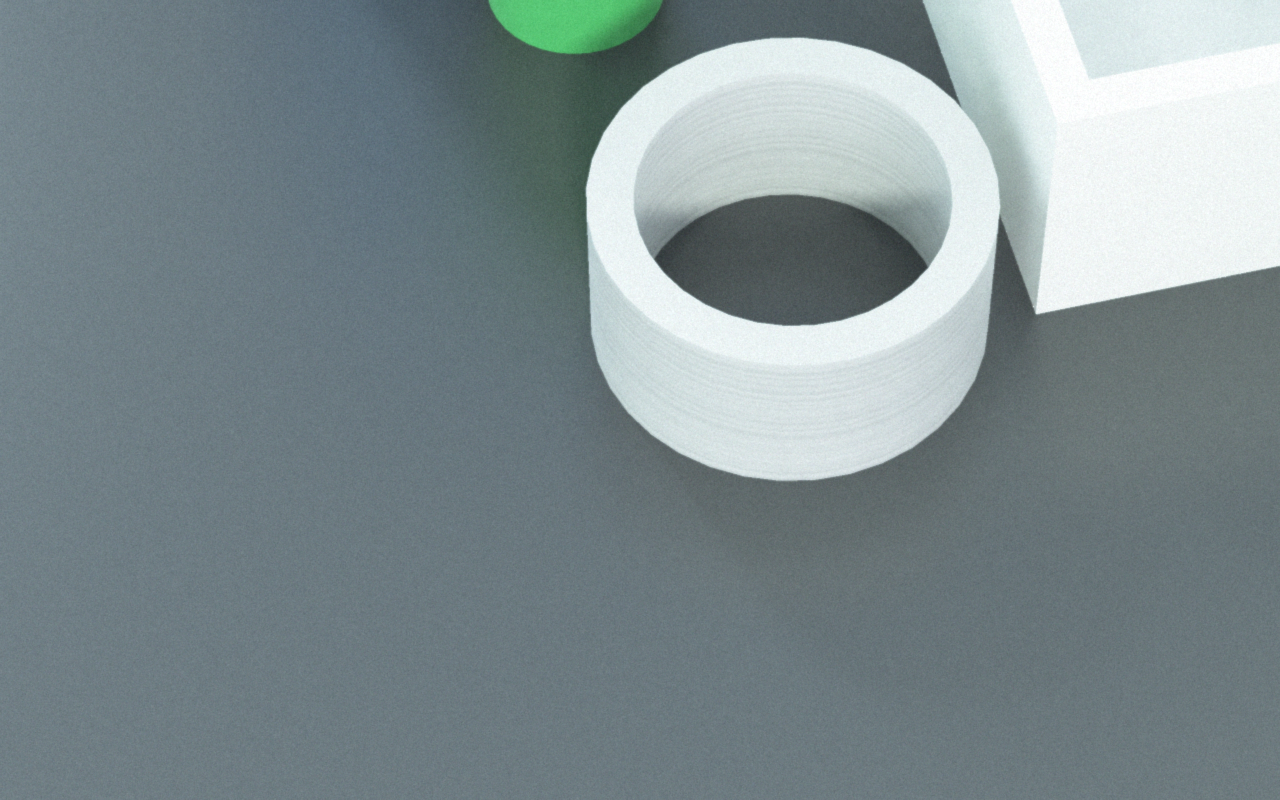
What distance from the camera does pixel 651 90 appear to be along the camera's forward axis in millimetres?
978

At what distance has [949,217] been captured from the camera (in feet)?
3.17

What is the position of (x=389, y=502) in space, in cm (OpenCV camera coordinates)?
(-6.0, 2.5, 96.8)

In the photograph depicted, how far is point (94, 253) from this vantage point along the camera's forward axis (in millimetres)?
1012

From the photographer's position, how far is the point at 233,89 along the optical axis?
104.1 cm

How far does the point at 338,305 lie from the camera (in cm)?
100.1

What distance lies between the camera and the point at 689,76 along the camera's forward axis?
0.98 meters

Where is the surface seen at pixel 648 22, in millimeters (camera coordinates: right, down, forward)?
(2, -98, 1051)

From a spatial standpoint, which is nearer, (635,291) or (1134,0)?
(635,291)

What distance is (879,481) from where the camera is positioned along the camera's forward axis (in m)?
0.97

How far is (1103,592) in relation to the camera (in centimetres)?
95.1

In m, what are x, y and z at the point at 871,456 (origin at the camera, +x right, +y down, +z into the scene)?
(0.056, 0.014, 0.968)

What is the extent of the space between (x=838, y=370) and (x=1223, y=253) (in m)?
0.12

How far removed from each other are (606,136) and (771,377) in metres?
0.08

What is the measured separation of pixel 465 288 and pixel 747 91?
0.09 m

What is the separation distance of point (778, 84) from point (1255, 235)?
0.12 m

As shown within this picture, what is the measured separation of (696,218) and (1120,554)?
5.59 inches

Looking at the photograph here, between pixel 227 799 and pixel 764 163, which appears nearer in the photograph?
pixel 227 799

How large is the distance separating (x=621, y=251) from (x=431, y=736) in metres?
0.12

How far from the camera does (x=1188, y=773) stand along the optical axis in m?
0.92
